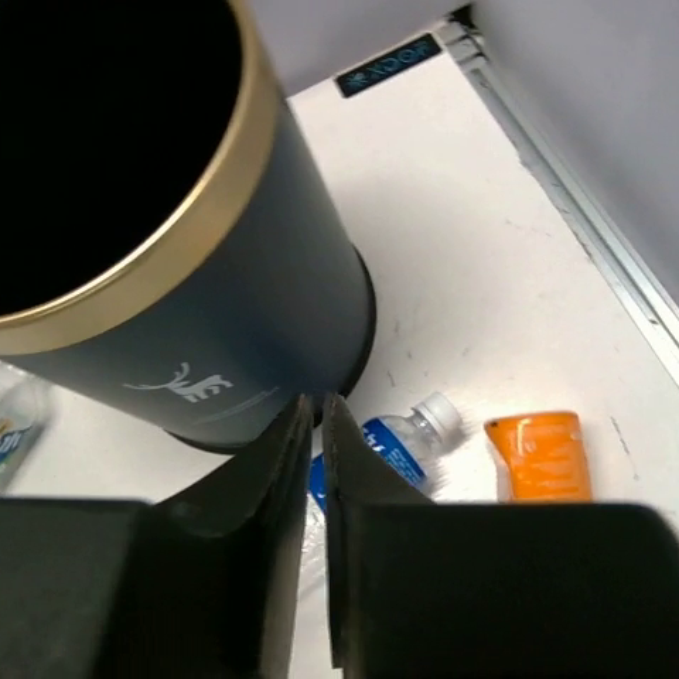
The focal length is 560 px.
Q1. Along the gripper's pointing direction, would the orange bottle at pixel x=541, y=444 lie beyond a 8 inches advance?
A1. No

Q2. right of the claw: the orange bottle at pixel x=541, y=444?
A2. Yes

